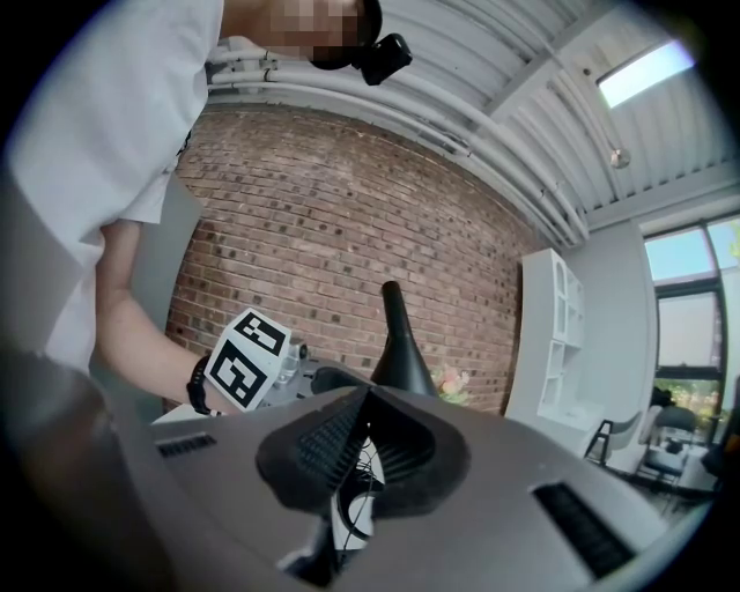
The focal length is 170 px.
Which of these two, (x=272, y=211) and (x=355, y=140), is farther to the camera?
(x=355, y=140)

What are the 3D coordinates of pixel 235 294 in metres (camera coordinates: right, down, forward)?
(-0.608, 0.005, 0.663)

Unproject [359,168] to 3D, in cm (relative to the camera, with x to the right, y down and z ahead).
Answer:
(-7.5, -73.6, 89.8)

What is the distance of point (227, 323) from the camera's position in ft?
2.097

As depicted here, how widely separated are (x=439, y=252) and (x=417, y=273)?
0.213 meters

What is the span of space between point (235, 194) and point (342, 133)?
2.540 feet

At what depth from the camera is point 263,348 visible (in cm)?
13.9

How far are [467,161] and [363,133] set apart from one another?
35.18 inches

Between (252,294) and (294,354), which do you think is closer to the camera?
(294,354)

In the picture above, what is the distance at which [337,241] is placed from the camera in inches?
32.26

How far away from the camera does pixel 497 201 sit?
126.2cm

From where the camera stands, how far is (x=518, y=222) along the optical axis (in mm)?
1336

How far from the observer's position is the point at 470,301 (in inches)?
40.23

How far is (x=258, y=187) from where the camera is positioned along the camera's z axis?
2.392ft

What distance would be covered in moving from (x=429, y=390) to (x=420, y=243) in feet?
2.749

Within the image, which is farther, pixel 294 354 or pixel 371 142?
pixel 371 142

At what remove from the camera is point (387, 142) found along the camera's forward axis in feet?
3.241
